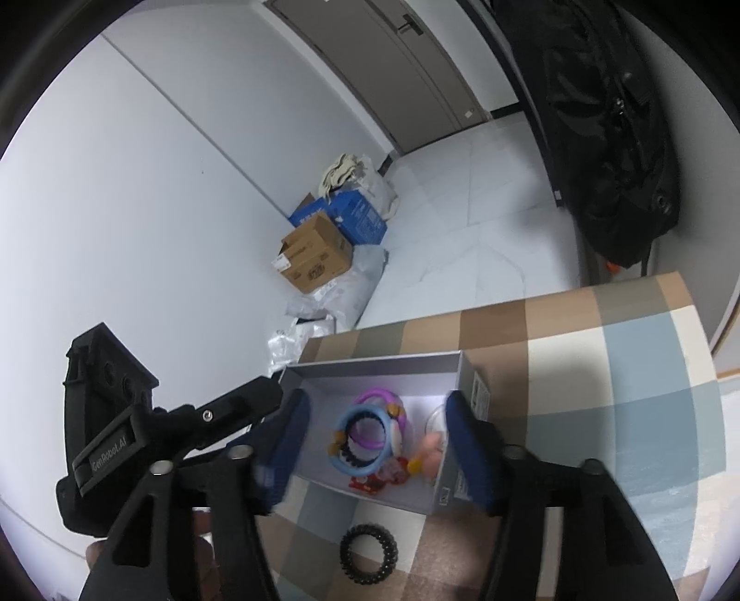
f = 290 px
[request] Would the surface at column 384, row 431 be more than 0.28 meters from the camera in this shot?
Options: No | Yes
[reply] No
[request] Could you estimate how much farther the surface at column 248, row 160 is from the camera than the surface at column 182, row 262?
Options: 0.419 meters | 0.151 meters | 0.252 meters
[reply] 0.252 meters
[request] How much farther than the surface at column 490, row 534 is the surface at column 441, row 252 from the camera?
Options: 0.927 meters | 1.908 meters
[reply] 0.927 meters
